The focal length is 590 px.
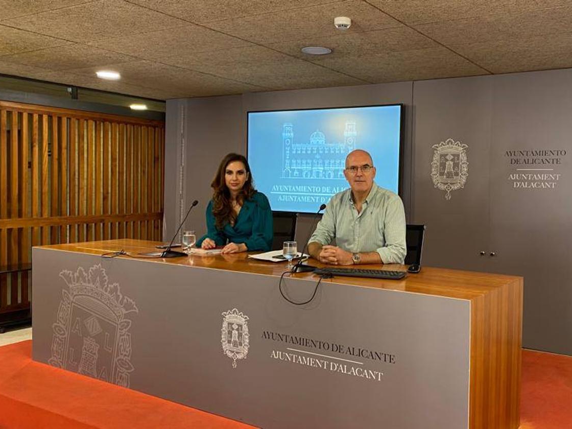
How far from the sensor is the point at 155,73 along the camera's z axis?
17.6 feet

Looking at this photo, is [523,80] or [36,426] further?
[523,80]

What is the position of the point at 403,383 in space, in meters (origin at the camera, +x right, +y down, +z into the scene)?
(0.49, 0.70, 2.43)

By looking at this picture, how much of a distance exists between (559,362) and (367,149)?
2526 mm

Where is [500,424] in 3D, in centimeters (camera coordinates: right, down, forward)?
(97, 95, 264)

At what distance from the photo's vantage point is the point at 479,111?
5.15m

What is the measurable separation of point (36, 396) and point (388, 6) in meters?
2.98

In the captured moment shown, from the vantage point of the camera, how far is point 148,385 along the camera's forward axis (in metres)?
3.34

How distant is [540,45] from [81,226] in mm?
4940

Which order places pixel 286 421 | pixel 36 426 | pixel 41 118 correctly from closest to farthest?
pixel 286 421
pixel 36 426
pixel 41 118

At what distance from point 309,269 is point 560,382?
200 cm

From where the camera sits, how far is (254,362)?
288cm

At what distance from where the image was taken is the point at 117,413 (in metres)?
3.14

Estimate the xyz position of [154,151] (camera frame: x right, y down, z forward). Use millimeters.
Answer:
(-1667, -799, 7487)

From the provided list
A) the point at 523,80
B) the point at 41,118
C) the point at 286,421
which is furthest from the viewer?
the point at 41,118

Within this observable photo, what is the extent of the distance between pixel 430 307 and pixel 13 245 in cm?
485

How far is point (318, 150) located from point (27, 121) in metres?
2.97

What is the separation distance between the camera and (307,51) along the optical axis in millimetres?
4346

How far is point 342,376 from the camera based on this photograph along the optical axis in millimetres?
2591

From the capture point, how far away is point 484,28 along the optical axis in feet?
11.9

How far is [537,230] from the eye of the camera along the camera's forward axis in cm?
493

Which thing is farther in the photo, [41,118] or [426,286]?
[41,118]
